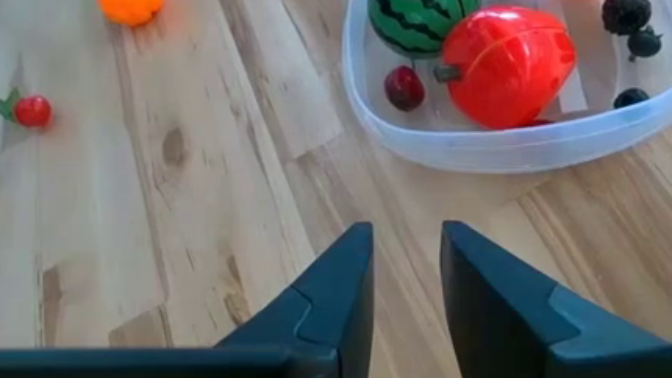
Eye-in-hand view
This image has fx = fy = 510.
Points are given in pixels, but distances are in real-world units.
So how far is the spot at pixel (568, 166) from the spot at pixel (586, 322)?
0.204 meters

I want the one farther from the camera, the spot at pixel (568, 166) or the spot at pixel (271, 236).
the spot at pixel (271, 236)

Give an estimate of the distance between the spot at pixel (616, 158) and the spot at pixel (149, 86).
0.326 meters

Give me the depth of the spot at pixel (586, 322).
0.064 meters

